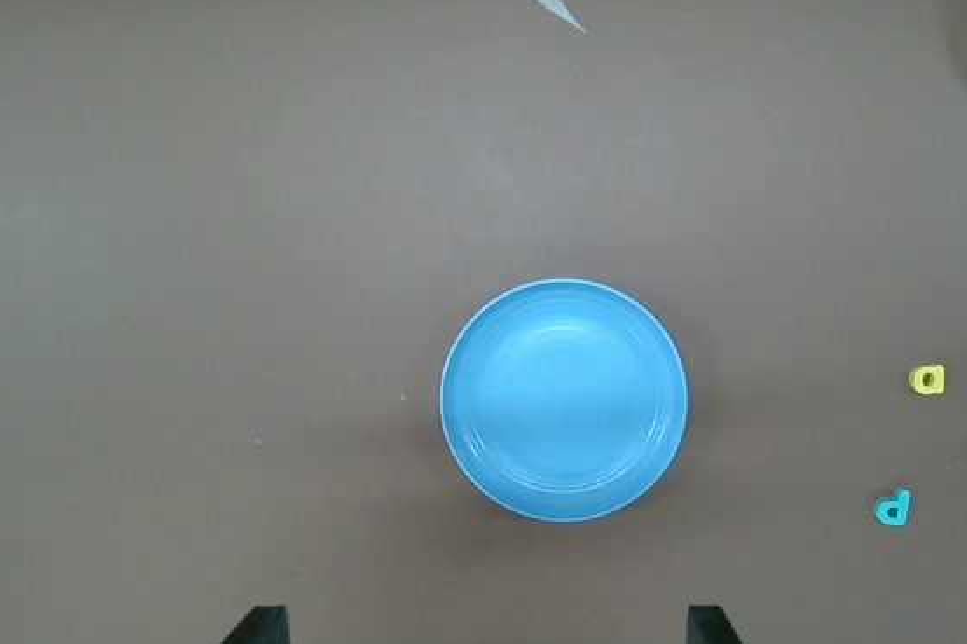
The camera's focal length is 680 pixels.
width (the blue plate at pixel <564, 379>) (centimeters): 20
